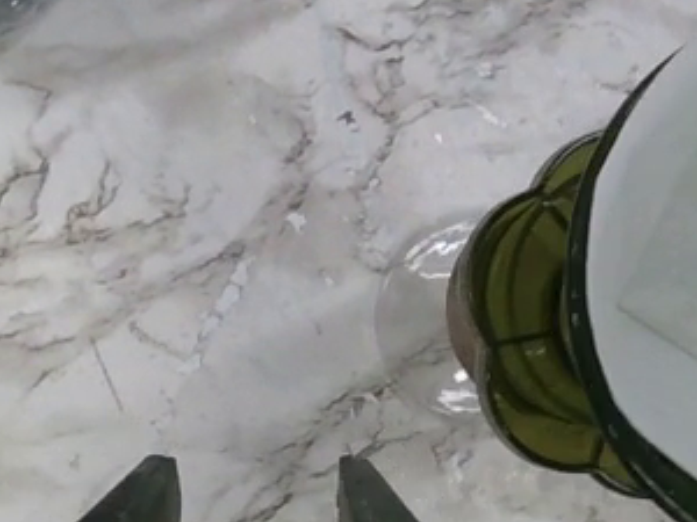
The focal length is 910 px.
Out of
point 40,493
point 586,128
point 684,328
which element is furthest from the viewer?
point 586,128

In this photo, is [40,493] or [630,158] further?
[40,493]

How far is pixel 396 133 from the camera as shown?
0.381m

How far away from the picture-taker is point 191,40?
37.0 centimetres

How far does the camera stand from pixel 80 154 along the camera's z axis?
35.7 centimetres

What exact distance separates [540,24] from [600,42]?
2.8cm

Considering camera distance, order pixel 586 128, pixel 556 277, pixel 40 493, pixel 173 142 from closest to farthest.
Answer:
pixel 556 277, pixel 40 493, pixel 173 142, pixel 586 128

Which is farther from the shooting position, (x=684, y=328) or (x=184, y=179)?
(x=184, y=179)

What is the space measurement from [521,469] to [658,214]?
24.9 centimetres

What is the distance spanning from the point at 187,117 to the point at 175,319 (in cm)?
8.0

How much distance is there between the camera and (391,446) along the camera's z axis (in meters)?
0.367

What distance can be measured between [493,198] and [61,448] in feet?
0.663

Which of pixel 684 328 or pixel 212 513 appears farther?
pixel 212 513

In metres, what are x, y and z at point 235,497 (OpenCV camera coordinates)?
(-0.045, 0.094, 0.353)

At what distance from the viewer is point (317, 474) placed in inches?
14.19

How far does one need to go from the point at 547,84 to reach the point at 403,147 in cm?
6.8

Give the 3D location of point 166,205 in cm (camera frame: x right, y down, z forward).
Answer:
(-7.2, -2.2, 36.1)

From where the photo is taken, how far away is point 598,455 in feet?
0.773

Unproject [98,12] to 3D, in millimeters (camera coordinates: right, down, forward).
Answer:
(-98, -97, 365)

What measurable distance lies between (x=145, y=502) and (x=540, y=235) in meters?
0.151

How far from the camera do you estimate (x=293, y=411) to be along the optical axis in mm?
361

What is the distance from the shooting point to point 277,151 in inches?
14.63

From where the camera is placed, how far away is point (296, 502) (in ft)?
1.173
